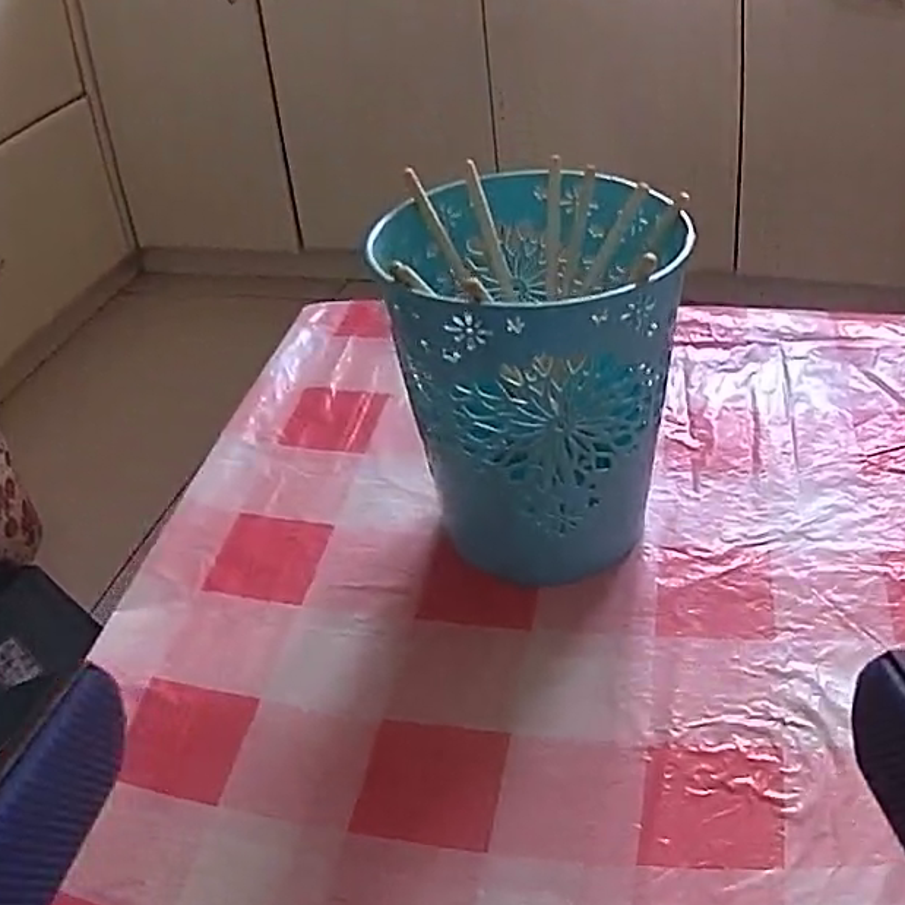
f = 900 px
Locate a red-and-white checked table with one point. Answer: <608, 756>
